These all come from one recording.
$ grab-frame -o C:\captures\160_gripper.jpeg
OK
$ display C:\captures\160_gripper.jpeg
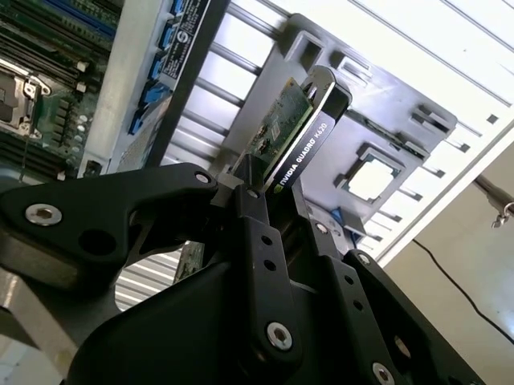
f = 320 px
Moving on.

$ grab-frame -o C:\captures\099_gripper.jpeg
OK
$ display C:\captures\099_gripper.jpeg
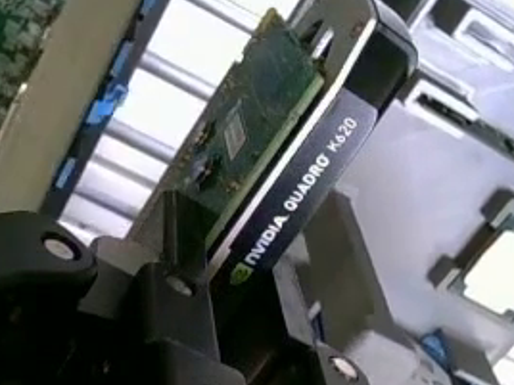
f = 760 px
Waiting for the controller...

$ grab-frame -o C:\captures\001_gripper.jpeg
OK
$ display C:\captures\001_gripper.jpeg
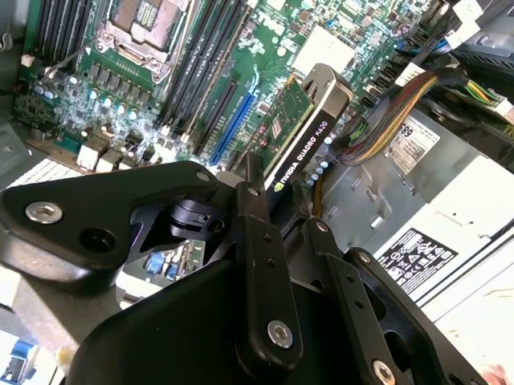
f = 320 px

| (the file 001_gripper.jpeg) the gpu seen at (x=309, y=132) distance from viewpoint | 132 millimeters |
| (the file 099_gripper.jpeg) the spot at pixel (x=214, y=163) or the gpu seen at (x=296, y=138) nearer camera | the gpu seen at (x=296, y=138) |
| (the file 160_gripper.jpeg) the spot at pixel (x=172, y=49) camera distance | 307 millimeters |
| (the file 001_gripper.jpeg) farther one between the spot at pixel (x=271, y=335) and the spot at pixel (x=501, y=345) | the spot at pixel (x=501, y=345) |
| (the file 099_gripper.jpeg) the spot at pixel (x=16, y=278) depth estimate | 93 millimeters |
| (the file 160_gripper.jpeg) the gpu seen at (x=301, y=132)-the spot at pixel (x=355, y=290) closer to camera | the spot at pixel (x=355, y=290) |
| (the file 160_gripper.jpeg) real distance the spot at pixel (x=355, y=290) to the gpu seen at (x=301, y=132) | 64 millimeters |
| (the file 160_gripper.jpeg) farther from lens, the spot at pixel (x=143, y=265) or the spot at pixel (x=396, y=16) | the spot at pixel (x=143, y=265) |
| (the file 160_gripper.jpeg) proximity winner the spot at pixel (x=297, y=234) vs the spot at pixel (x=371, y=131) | the spot at pixel (x=297, y=234) |
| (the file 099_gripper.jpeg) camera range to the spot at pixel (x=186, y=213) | 142 millimeters |
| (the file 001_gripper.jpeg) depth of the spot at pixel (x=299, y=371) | 65 millimeters |
